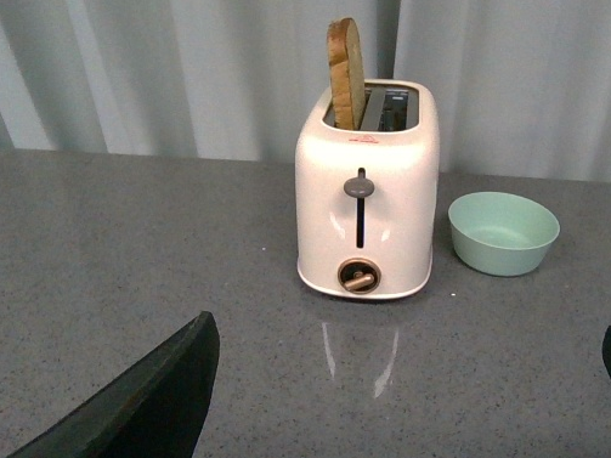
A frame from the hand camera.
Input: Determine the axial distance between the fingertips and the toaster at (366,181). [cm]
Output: 27.3 centimetres.
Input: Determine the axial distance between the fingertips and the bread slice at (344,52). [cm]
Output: 36.9 centimetres.
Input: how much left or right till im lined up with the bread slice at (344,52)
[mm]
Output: 25 millimetres to the left.
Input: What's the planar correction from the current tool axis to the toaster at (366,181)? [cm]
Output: 0.7 centimetres to the left and 8.8 centimetres down.
